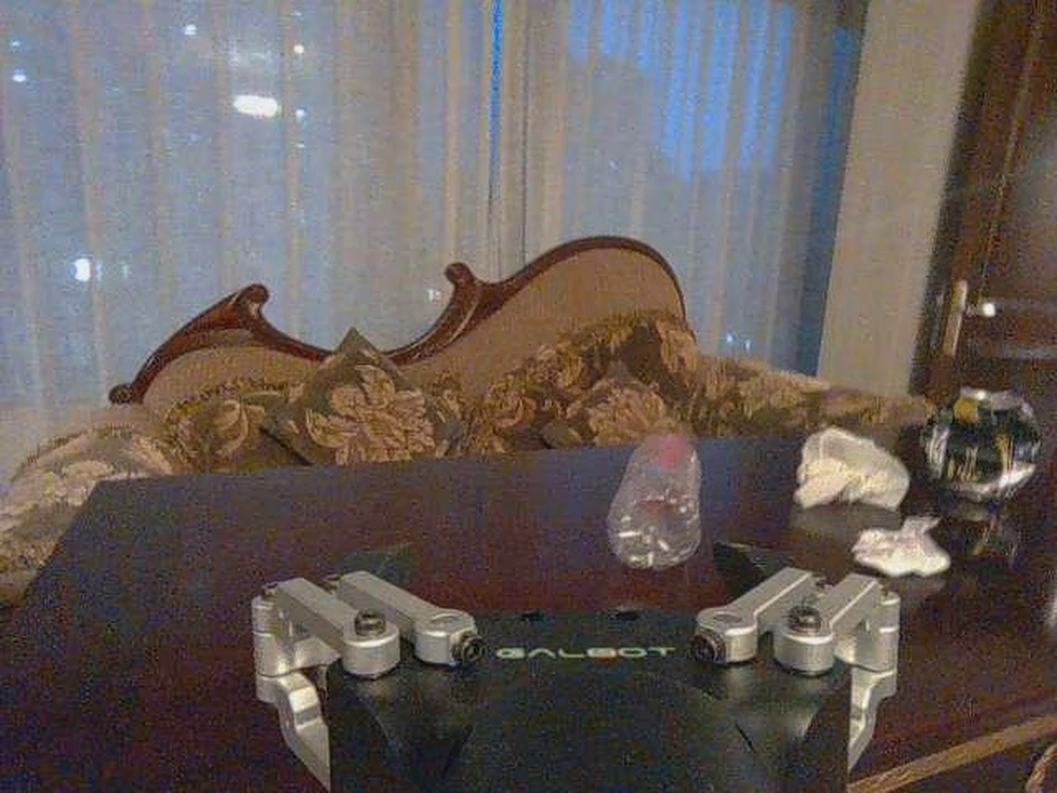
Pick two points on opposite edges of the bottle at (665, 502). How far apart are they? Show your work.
Actual size ~ 5.9 cm
Edge pixels: (613, 502), (699, 502)
Apparent size = 699 - 613 = 86 px
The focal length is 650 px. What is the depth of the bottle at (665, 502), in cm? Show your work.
Distance from the camera = focal length * actual size / apparent size = 650 * 5.9 / 86 = 44.6 cm
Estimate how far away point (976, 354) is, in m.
2.256
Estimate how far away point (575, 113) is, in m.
2.635
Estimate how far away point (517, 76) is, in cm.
251.1
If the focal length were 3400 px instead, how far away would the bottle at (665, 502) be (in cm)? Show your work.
Distance from the camera = focal length * actual size / apparent size = 3400 * 5.9 / 86 = 233.3 cm
